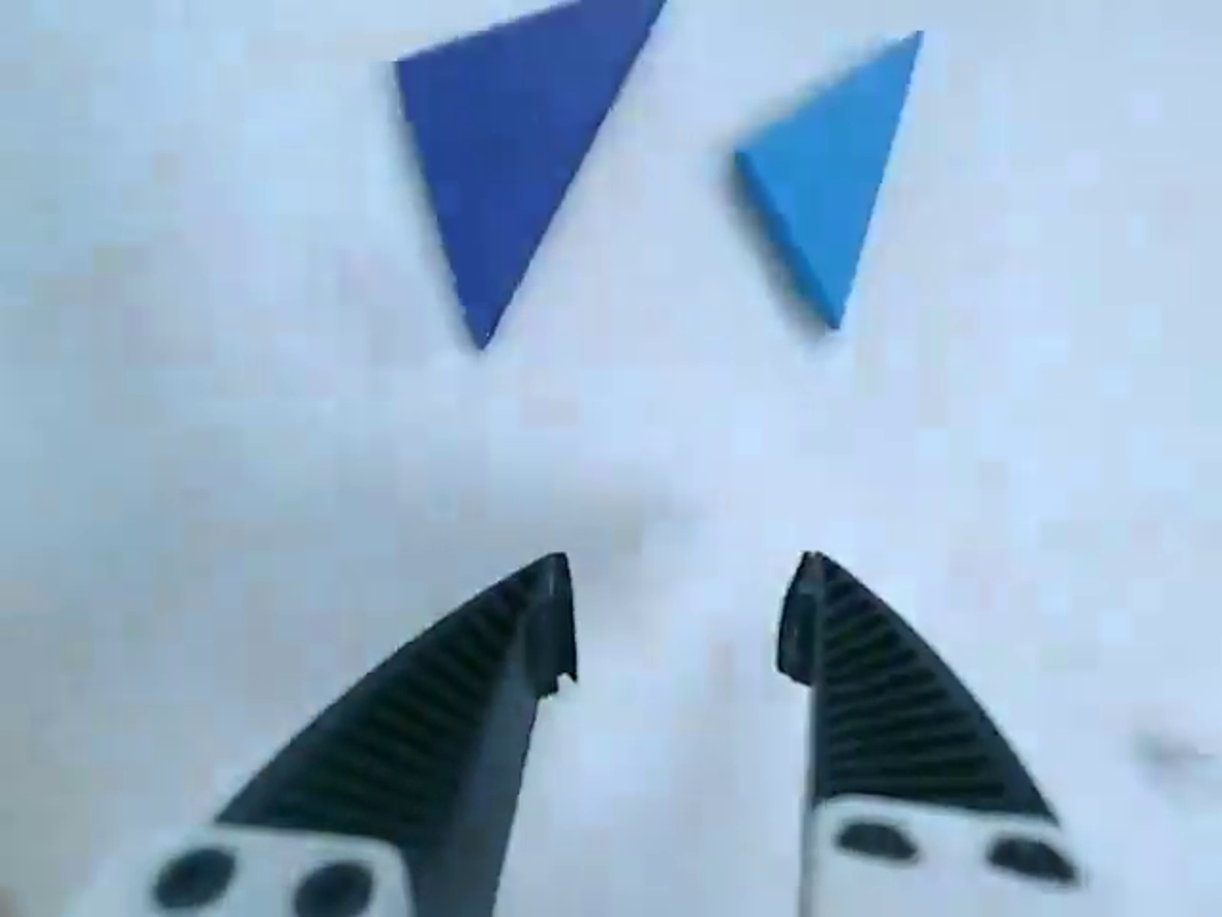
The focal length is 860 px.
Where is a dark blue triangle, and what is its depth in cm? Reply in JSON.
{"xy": [514, 134], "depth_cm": 14.9}
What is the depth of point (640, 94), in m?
0.149
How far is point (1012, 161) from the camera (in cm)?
14.6
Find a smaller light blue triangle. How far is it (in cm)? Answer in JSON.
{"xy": [831, 163], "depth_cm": 14.6}
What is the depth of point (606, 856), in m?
0.174
